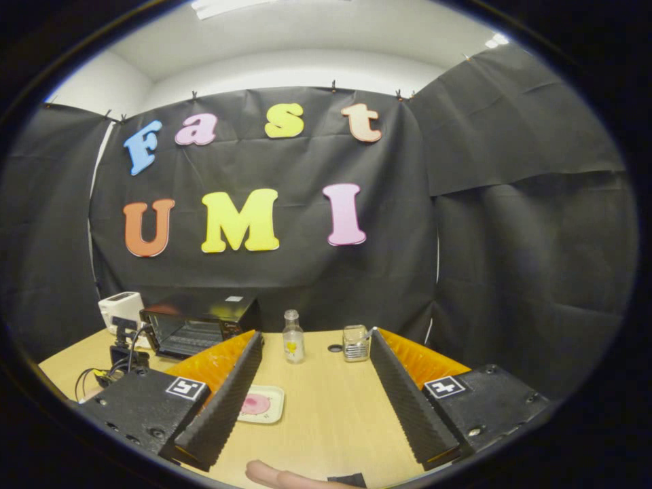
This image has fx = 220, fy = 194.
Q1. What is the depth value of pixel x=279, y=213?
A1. 91.3cm

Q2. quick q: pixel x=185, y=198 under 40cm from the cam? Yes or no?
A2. no

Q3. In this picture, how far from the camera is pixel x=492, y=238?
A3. 63.1cm

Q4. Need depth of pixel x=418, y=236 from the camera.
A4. 98.0cm

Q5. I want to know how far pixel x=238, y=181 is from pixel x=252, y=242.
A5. 31.8cm

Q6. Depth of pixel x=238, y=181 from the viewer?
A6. 89.0cm

